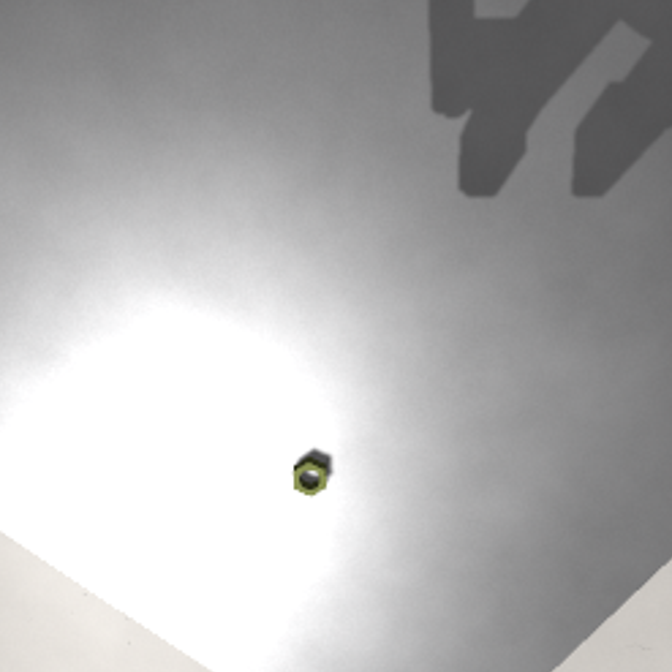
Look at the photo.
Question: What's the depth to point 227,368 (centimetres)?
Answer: I'd say 23.2 centimetres.

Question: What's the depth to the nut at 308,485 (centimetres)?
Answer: I'd say 23.8 centimetres.

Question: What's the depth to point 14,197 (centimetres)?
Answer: I'd say 22.2 centimetres.

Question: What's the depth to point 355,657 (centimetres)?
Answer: I'd say 25.5 centimetres.

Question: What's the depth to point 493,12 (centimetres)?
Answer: I'd say 20.8 centimetres.

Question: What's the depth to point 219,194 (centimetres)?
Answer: I'd say 22.0 centimetres.

